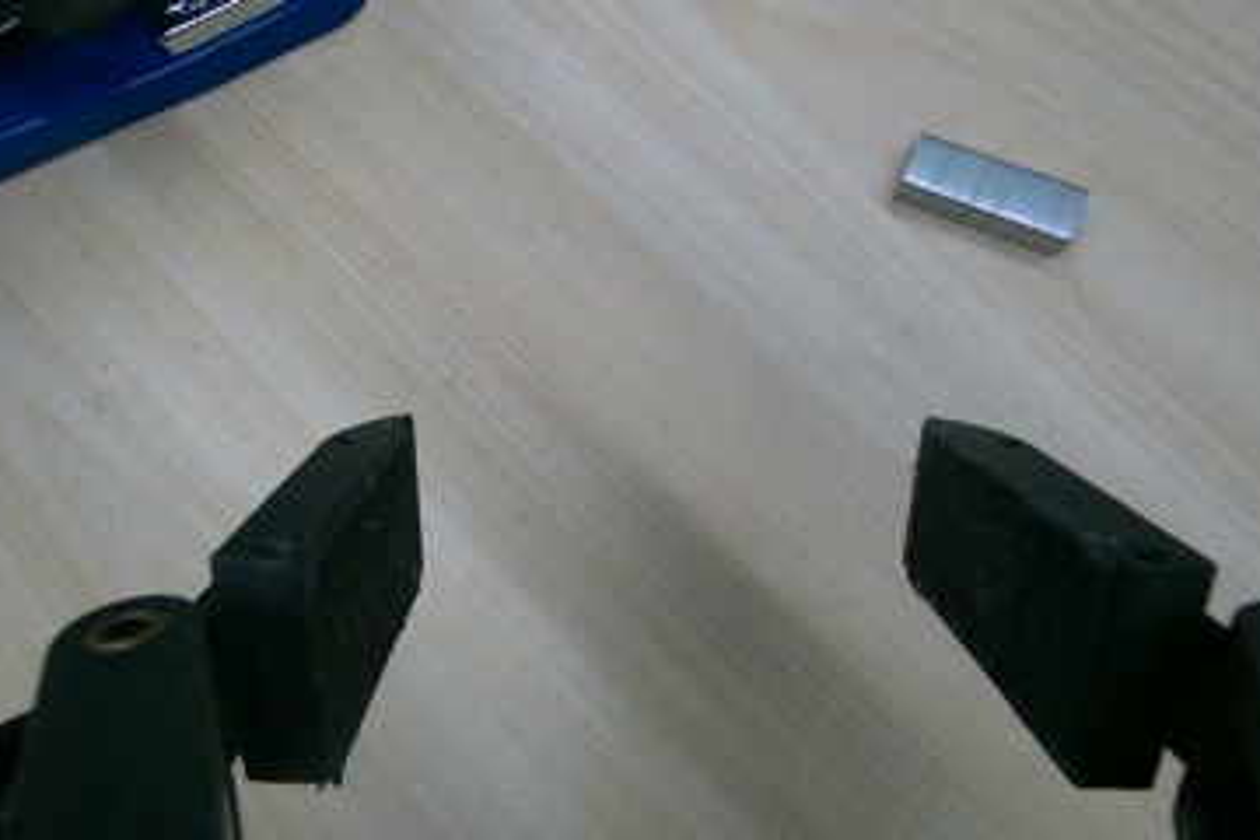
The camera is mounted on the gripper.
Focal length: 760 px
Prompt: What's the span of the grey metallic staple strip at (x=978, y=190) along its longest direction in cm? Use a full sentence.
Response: End to end, the grey metallic staple strip at (x=978, y=190) spans about 4cm.

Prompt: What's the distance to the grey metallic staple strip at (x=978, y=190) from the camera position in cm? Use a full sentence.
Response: By my estimate, the grey metallic staple strip at (x=978, y=190) is 16cm from the camera.

